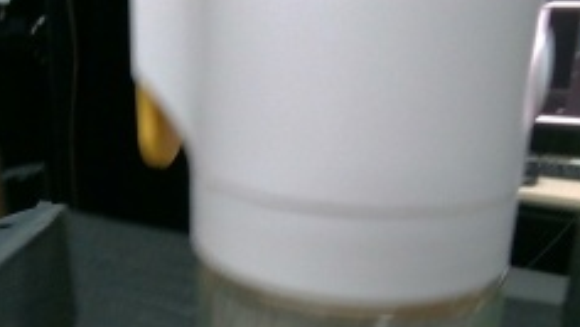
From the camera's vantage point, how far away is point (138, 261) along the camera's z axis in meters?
0.28

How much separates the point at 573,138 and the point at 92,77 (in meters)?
1.32

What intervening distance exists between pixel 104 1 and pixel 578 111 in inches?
49.24

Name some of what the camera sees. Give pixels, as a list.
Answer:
- jar (352, 200)

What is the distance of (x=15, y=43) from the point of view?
3.851ft

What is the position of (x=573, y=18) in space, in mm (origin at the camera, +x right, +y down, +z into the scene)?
(757, -387, 1471)

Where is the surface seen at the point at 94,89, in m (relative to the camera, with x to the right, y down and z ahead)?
(-0.442, -0.167, 1.201)

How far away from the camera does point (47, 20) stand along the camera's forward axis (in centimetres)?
117.2

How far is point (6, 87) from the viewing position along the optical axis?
118.0 cm

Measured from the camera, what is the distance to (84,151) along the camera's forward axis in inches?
48.37

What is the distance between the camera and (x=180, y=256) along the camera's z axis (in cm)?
29.0

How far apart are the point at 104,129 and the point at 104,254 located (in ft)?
3.24

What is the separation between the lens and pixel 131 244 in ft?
0.99

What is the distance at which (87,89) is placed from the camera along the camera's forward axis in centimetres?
120.7
